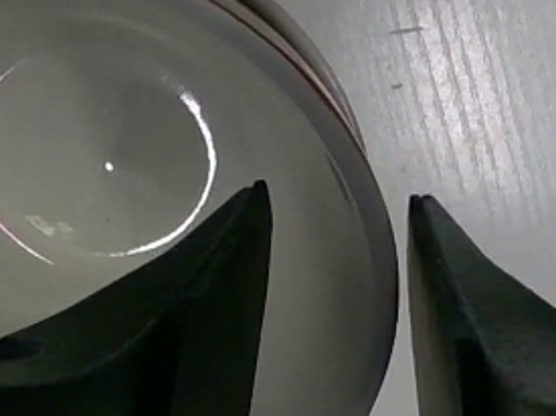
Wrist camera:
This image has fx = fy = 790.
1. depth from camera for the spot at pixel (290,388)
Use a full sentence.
Relative to the camera, the spot at pixel (290,388) sits at a depth of 0.164 m.
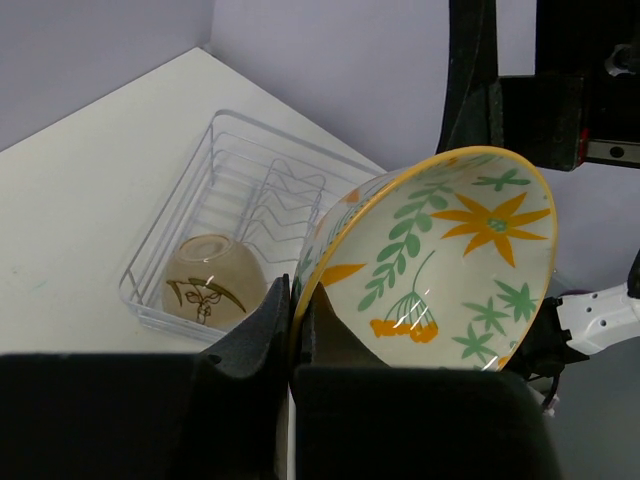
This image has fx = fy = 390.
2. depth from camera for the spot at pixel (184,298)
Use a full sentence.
Relative to the camera, the spot at pixel (184,298) sits at a depth of 0.389 m.
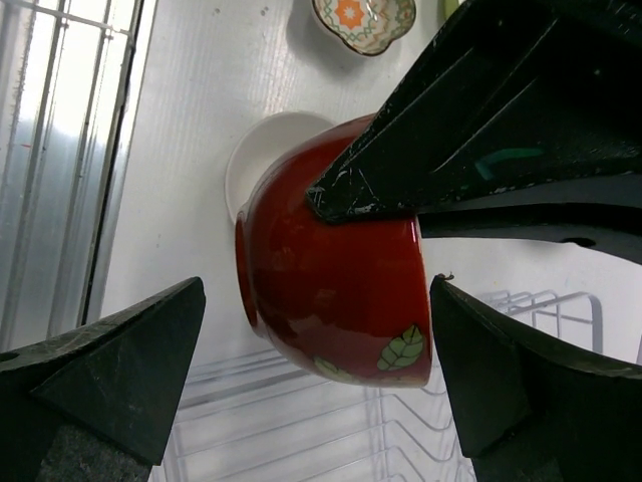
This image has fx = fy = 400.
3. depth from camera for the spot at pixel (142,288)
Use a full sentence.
Relative to the camera, the spot at pixel (142,288) sits at a depth of 0.323 m.
